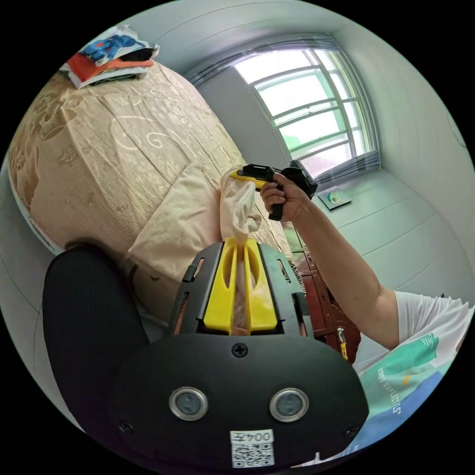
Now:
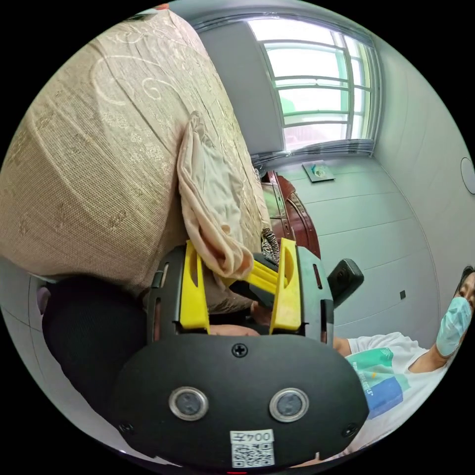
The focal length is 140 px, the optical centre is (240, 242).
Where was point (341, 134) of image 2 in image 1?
[347, 155]
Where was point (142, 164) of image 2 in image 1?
[143, 183]
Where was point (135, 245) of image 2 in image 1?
[130, 226]
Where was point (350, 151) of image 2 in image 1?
[360, 169]
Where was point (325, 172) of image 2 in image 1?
[340, 197]
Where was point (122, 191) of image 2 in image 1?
[128, 194]
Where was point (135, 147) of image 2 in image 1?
[140, 173]
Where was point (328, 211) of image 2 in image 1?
[352, 234]
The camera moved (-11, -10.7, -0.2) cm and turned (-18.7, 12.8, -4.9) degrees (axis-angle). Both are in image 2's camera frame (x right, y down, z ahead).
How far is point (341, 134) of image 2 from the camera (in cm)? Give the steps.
Same point in image 1: (347, 155)
Lens distortion: too large to triangulate
Depth by eye ≈ 215.1 cm
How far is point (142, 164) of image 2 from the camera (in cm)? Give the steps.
Same point in image 1: (143, 183)
Lens distortion: too large to triangulate
Depth by eye ≈ 14.2 cm
